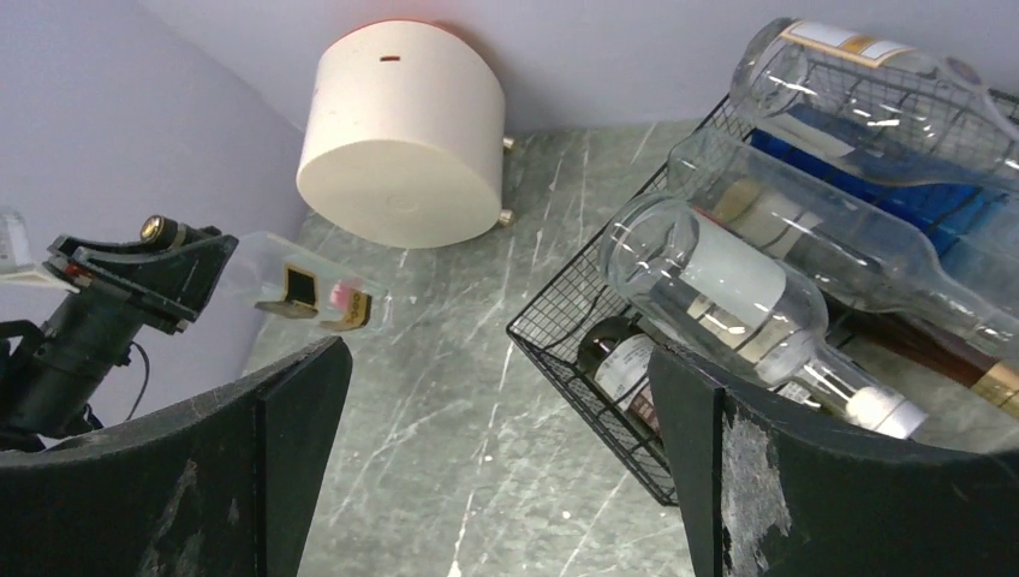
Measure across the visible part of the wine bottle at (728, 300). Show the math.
Physical span ≈ 23.6 cm
Opposite edges: (608, 225), (920, 421)
Apparent span = √((920 - 608)² + (421 - 225)²) = 368 px
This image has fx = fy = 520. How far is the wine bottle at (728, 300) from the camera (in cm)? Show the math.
Depth = focal length × physical span / apparent span = 520 × 23.6 / 368 = 33.3 cm
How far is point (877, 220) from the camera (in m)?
0.365
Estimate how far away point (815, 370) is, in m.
0.331
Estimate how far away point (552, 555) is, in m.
0.523
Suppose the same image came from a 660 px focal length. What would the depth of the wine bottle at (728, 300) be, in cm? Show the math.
Depth = focal length × physical span / apparent span = 660 × 23.6 / 368 = 42.3 cm
